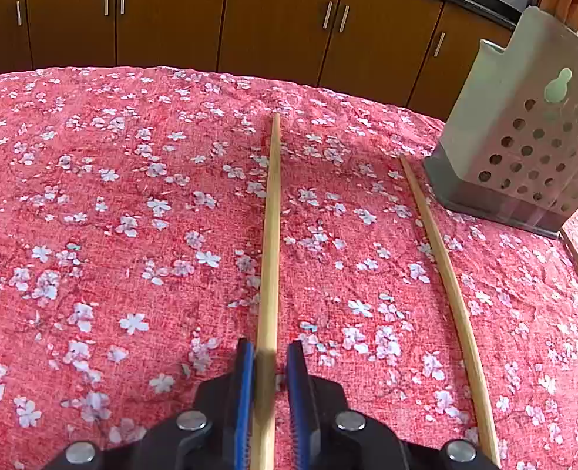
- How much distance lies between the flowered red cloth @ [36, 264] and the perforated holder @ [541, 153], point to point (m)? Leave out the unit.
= 0.291
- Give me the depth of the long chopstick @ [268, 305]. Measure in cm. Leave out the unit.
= 14.2
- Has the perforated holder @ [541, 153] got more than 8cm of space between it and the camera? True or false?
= true
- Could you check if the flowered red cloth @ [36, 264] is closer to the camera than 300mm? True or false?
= true
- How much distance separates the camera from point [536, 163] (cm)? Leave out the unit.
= 19.6
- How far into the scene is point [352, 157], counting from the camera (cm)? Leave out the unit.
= 24.0
